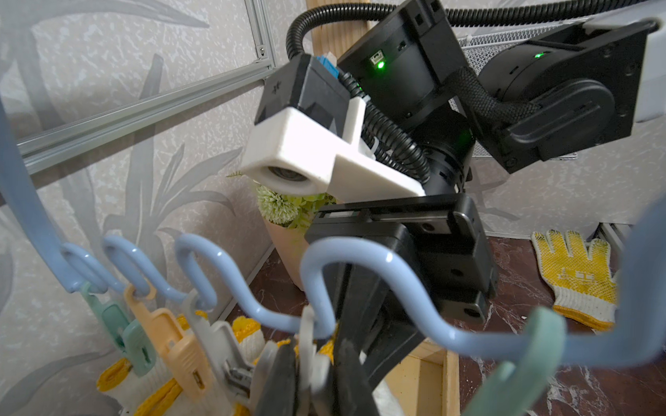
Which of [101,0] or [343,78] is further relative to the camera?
[101,0]

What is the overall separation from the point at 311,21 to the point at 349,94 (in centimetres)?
8.2

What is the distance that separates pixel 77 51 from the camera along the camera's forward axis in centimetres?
31.1

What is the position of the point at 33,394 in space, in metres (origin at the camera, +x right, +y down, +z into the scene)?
(-0.352, 0.206, 0.292)

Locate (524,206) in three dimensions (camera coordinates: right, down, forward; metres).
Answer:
(0.434, -0.004, 0.631)

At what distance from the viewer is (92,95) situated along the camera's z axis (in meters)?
0.329

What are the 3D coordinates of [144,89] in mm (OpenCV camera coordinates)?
(-290, -170, 390)

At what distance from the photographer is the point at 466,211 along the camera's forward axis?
12.4 centimetres

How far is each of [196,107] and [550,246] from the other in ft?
2.444

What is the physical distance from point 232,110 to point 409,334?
21.92 inches

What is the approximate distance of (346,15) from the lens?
7.34 inches

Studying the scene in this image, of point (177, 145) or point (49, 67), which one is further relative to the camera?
point (177, 145)

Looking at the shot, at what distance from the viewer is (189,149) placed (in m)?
0.473

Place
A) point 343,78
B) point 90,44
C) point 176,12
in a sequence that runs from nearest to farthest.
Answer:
point 343,78 → point 90,44 → point 176,12

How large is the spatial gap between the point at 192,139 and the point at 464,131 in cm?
45.6

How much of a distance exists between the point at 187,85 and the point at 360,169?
1.481 feet

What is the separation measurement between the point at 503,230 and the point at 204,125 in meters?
0.708

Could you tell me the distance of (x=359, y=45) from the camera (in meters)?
0.163

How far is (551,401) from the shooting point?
1.206 feet

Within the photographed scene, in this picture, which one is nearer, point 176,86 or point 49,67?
point 49,67

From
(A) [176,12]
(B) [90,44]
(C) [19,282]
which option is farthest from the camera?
(A) [176,12]

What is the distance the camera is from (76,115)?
0.315m

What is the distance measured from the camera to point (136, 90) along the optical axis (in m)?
0.380
